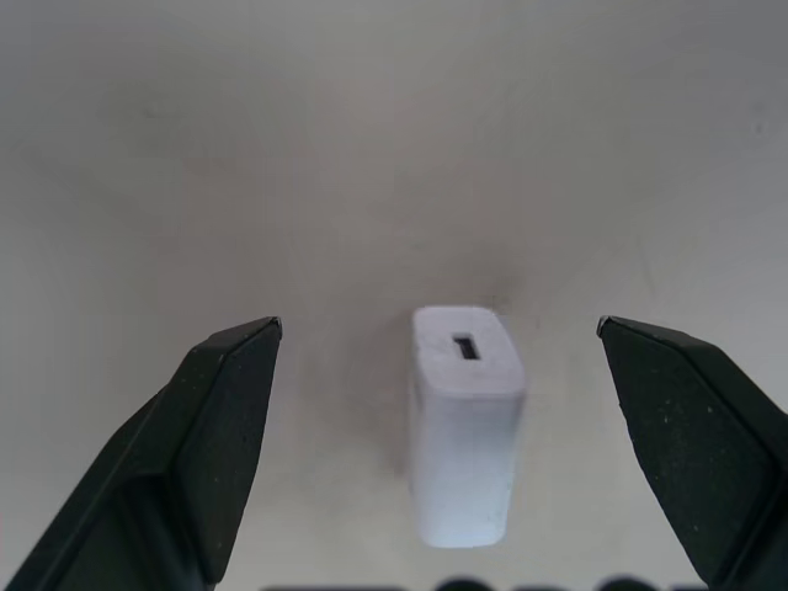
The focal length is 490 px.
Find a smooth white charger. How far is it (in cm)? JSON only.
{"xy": [463, 426], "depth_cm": 9.5}
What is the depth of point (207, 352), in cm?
7.4
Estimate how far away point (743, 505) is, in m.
0.063
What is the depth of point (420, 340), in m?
0.104
